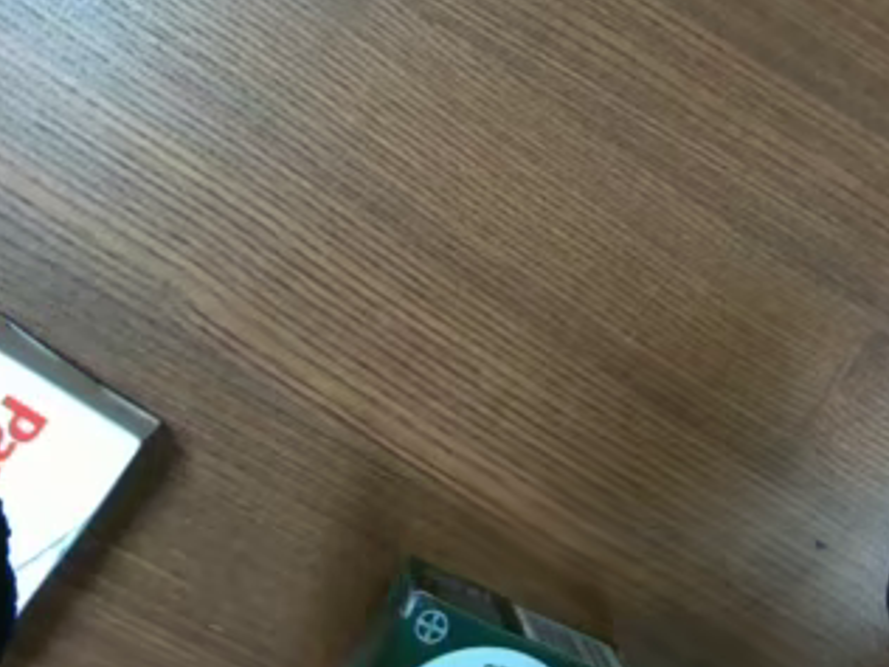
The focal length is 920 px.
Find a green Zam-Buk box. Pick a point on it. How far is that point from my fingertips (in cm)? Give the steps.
Where the fingertips would meet: at (449, 551), depth: about 9.5 cm
Green Zam-Buk box: at (471, 665), depth: about 21.2 cm
Forward = object depth - fingertip depth = 21.2 - 9.5 = 11.7 cm
Right of the fingertips: about 0.4 cm
Down from the fingertips: about 6.8 cm
Total distance = sqrt(forward^2 + right^2 + down^2) = sqrt(11.7^2 + 0.4^2 + 6.8^2) = 13.5 cm
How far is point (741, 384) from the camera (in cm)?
24.6
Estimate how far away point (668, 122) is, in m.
0.24
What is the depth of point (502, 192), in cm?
23.7
